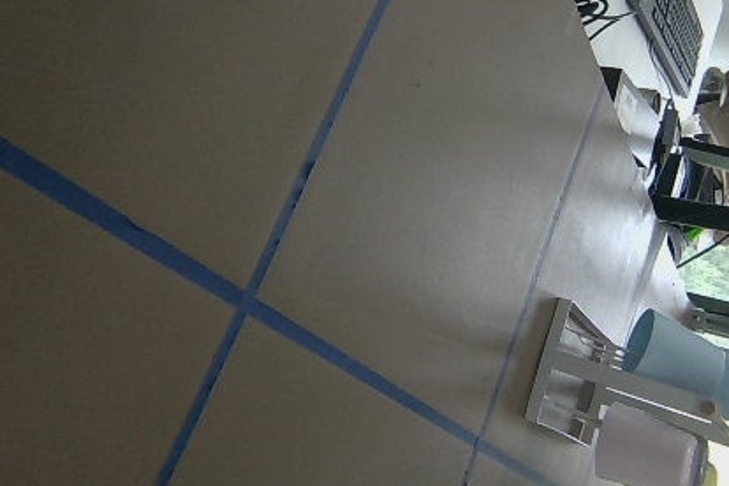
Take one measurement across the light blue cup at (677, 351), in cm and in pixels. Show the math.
Physical size ≈ 5.8 cm
Edge pixels: (667, 382), (686, 327)
Size in pixels = √((686 − 667)² + (382 − 327)²) = 58 px
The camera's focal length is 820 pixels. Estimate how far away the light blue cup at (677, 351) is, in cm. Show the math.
Distance = focal length × physical size ÷ size in pixels = 820 × 5.8 ÷ 58 = 82.0 cm
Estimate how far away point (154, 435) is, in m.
0.40
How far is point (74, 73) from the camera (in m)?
0.33
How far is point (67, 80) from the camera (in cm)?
33.1
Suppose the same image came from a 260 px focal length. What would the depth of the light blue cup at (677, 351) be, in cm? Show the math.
Distance = focal length × physical size ÷ size in pixels = 260 × 5.8 ÷ 58 = 26.0 cm
